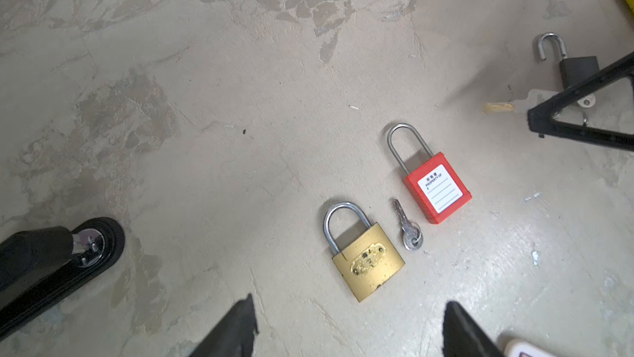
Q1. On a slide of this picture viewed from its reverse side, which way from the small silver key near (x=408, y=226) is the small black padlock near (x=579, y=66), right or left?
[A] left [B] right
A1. [A]

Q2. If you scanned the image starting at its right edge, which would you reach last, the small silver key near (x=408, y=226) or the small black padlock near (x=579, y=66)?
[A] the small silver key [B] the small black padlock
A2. [A]

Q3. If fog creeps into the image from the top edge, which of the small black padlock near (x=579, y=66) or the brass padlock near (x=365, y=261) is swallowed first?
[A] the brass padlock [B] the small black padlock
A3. [B]

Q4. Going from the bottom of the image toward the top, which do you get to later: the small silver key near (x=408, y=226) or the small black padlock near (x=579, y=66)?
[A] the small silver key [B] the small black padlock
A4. [B]

